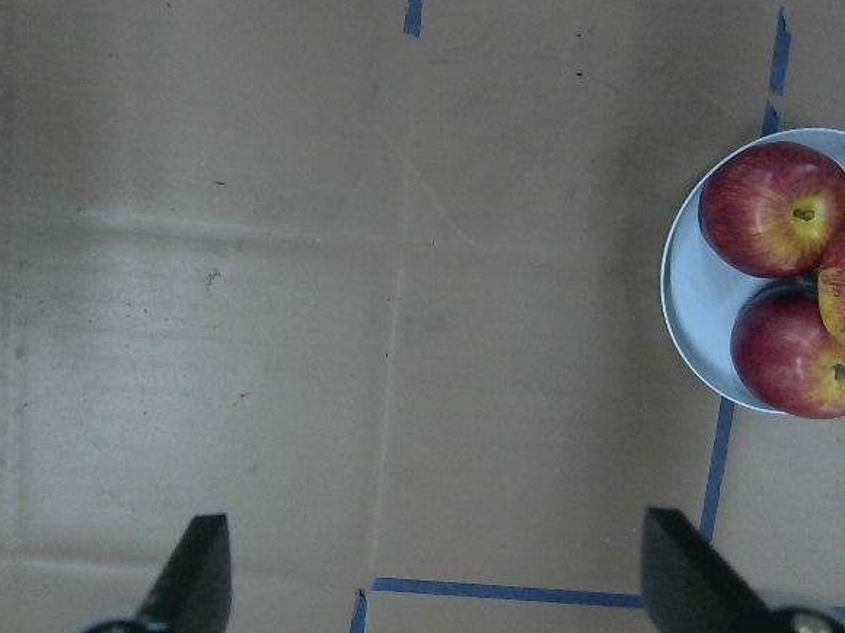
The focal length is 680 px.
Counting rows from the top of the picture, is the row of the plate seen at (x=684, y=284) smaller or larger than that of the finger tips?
smaller

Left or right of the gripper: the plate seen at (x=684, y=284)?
right

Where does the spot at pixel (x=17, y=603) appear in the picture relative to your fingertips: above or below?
below

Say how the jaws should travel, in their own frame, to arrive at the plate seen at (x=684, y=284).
18.1 cm to the right / 3.0 cm up / 28.3 cm forward

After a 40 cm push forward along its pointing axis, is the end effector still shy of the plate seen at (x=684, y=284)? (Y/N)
N

